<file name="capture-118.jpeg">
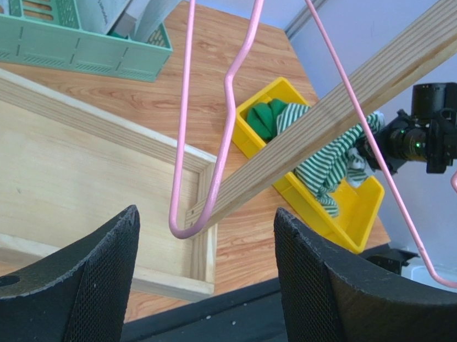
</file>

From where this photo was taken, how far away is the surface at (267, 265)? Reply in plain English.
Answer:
The z-distance from the camera to the surface at (267, 265) is 0.639 m.
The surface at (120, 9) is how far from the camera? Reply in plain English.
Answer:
The distance between the lens and the surface at (120, 9) is 0.530 m.
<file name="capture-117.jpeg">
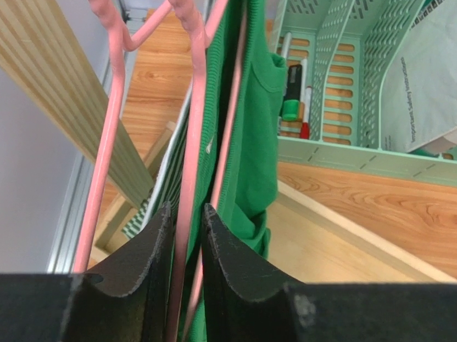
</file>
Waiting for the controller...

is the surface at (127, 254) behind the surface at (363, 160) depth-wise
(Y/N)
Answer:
N.
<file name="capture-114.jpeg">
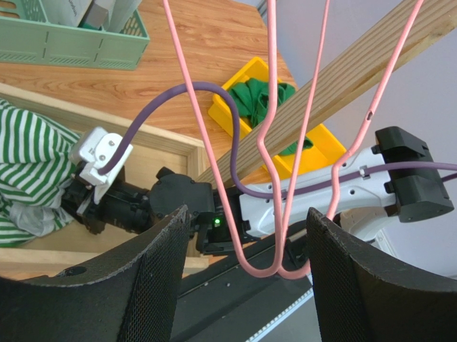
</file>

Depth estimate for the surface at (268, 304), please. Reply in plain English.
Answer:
The depth of the surface at (268, 304) is 0.573 m.
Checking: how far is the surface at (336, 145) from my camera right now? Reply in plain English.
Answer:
The surface at (336, 145) is at a depth of 0.859 m.
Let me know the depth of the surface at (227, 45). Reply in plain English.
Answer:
By my estimate, the surface at (227, 45) is 0.859 m from the camera.
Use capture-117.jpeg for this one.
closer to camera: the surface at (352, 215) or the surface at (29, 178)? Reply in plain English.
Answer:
Between the surface at (352, 215) and the surface at (29, 178), the one more in the foreground is the surface at (29, 178).
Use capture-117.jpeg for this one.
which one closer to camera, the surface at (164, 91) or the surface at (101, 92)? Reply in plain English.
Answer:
Of the surface at (164, 91) and the surface at (101, 92), the shallower in depth is the surface at (101, 92).
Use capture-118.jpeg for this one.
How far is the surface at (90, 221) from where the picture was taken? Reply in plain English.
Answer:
Seen from the camera, the surface at (90, 221) lies at a depth of 0.485 m.
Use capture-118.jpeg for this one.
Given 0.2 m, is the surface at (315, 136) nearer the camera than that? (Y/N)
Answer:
N.
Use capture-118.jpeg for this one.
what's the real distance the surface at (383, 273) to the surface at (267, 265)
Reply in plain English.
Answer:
Straight-line distance, the surface at (383, 273) to the surface at (267, 265): 0.570 m.
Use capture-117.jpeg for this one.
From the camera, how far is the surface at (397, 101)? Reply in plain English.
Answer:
Relative to the camera, the surface at (397, 101) sits at a depth of 0.554 m.
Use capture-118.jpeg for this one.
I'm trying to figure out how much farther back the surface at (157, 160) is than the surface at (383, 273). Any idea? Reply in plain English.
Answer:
The extra depth of the surface at (157, 160) over the surface at (383, 273) is 0.513 m.
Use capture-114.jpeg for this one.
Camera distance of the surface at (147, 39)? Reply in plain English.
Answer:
The camera sees the surface at (147, 39) at a depth of 0.571 m.
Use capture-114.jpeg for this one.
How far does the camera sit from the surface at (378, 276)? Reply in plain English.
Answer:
The surface at (378, 276) has a depth from the camera of 0.068 m.
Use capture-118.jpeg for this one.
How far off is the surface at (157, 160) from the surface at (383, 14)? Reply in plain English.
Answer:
The direct distance between the surface at (383, 14) and the surface at (157, 160) works out to 0.735 m.
